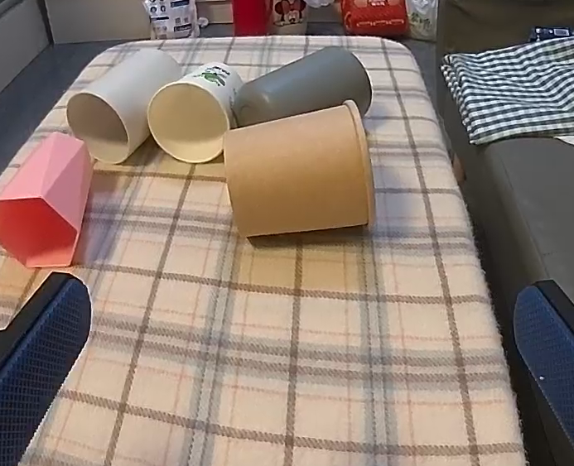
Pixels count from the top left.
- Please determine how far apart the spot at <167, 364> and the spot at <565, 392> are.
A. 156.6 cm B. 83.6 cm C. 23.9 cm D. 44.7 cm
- C
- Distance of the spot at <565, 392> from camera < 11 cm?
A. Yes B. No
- A
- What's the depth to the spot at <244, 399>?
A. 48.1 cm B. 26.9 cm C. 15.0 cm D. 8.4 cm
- B
